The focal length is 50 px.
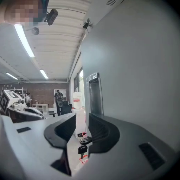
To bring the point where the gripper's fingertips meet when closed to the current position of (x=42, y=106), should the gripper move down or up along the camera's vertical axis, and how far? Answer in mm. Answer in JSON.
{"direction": "down", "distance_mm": 1271}

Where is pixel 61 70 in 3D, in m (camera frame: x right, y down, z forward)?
(-1.722, -1.234, 2.854)

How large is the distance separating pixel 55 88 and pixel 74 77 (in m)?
1.929

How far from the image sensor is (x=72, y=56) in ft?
6.351

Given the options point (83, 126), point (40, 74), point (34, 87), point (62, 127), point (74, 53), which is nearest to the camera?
point (62, 127)

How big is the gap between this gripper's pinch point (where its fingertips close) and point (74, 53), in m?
2.341

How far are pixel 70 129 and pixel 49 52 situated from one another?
2.498m

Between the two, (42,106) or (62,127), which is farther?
(42,106)

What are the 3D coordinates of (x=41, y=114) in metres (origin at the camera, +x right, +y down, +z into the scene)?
(-0.169, 0.090, 0.133)

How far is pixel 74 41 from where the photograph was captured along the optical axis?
127.3 cm

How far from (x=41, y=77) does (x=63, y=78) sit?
186.7 centimetres

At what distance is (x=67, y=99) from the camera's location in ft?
13.779

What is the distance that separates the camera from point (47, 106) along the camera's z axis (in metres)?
3.317

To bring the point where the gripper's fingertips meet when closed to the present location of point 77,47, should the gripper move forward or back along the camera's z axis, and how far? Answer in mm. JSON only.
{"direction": "forward", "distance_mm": 1442}

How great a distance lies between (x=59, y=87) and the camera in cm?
398.6

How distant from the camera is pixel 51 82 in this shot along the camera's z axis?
3706mm

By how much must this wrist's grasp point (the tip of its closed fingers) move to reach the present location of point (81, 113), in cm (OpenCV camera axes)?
(-20.1, 57.0, 119.6)

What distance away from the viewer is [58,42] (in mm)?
1143

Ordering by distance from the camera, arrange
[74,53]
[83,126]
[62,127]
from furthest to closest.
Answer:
[74,53] → [83,126] → [62,127]

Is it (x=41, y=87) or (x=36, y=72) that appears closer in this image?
(x=36, y=72)

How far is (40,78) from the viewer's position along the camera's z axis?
125.11 inches

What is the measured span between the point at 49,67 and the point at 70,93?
7.242ft

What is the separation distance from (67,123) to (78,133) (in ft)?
5.358

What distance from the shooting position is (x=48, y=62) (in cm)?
187.6

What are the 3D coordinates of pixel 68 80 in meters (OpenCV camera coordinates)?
(-1.784, -0.790, 4.192)

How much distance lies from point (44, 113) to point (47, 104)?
2.395 ft

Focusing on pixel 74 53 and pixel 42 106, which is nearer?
pixel 74 53
